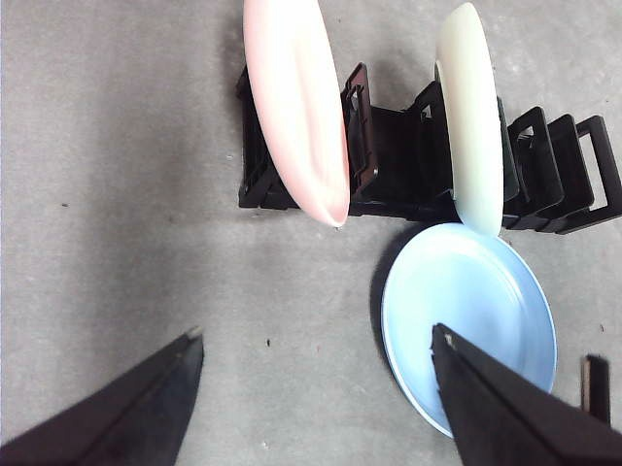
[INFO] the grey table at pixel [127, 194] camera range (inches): 13
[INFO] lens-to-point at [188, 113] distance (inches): 15
